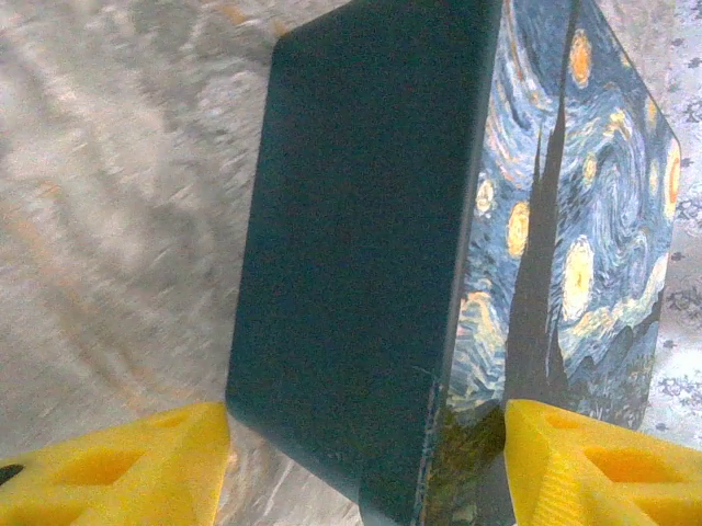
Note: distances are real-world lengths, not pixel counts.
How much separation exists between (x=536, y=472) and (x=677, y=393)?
0.63 meters

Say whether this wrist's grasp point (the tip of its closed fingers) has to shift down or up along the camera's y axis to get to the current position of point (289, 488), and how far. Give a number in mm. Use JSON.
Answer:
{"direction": "down", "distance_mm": 43}

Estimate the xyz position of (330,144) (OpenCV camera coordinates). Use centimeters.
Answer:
(-0.6, -2.9, 10.4)

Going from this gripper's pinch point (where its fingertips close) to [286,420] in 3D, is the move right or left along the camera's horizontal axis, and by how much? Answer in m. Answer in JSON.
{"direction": "left", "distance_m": 0.018}

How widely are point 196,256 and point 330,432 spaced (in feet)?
0.20

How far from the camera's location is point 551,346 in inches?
4.23

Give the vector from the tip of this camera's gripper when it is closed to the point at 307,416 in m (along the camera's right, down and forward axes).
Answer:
(-0.013, 0.000, 0.006)

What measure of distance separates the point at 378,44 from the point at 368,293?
5.6 cm

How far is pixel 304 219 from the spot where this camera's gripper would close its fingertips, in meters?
0.05

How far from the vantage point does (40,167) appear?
9.2cm

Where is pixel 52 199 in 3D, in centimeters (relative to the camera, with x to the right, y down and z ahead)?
(-6.7, -1.4, 9.4)

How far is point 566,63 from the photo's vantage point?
9.7 cm

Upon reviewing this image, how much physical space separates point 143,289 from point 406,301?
69 mm

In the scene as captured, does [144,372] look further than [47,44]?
Yes

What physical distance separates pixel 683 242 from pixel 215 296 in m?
0.61

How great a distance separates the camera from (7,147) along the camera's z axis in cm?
8.7

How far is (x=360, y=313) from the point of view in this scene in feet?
0.30

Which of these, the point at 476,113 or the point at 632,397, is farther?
the point at 632,397

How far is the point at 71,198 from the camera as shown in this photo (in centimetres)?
9.6

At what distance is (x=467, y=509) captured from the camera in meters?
0.09

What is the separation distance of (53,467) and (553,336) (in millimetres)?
106

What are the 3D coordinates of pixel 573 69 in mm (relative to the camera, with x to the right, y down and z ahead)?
(51, -45, 100)

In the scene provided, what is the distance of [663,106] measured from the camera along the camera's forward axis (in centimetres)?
46.7

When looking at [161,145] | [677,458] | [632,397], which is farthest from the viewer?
[632,397]

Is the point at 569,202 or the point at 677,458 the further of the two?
the point at 569,202

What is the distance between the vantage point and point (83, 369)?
0.10 meters

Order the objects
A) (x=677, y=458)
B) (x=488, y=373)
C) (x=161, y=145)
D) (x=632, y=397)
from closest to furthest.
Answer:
(x=677, y=458)
(x=488, y=373)
(x=161, y=145)
(x=632, y=397)
